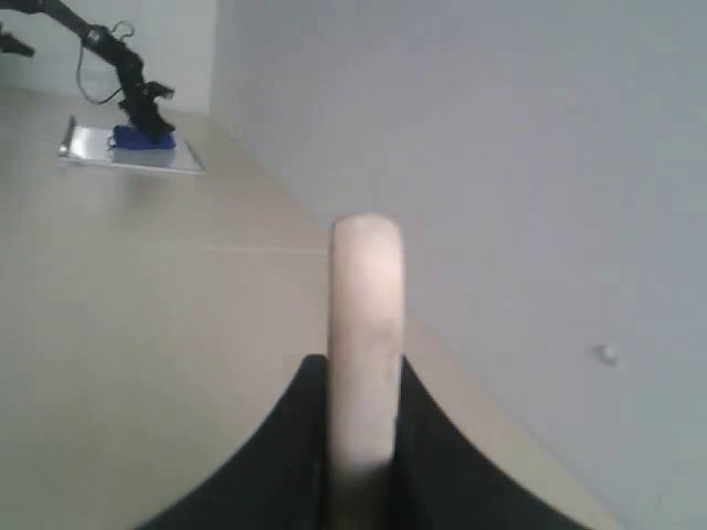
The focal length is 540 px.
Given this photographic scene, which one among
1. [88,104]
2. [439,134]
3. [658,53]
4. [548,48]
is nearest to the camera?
[658,53]

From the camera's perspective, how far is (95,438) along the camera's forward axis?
43.7 centimetres

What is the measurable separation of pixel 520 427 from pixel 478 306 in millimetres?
136

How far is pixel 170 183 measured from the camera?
3.718ft

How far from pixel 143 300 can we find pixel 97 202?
372 mm

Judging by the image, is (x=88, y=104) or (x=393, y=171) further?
(x=88, y=104)

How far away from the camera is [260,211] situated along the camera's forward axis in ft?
3.50

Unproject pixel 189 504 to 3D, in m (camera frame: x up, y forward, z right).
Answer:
(-0.031, 0.066, -0.020)

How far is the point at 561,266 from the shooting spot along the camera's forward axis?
51.7cm

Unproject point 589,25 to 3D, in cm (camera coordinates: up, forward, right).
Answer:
(19.6, 49.4, 21.3)

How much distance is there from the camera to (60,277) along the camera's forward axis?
673 mm

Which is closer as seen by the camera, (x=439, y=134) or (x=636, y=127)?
(x=636, y=127)

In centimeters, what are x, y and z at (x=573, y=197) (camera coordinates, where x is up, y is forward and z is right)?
(4.3, 50.5, 20.4)

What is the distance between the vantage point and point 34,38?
1747 millimetres

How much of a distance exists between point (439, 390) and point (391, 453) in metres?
0.52

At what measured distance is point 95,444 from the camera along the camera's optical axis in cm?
43.2

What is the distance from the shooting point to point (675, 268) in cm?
41.7

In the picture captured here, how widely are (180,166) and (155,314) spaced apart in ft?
2.30

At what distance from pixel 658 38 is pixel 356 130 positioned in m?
0.54

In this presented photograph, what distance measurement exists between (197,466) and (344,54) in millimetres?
745

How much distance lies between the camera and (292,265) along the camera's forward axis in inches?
33.22

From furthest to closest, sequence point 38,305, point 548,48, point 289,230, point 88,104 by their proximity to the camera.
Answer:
point 88,104 > point 289,230 > point 38,305 > point 548,48
